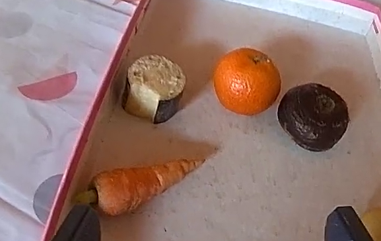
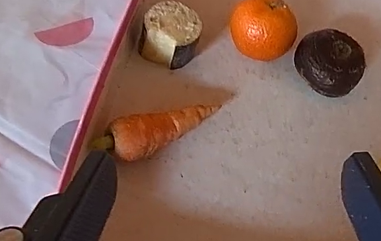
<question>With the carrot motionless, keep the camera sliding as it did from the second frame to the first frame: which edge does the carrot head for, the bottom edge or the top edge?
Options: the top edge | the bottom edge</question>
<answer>the bottom edge</answer>
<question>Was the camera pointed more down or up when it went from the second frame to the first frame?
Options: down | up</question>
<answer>up</answer>
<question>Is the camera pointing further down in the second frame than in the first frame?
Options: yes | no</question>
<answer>yes</answer>
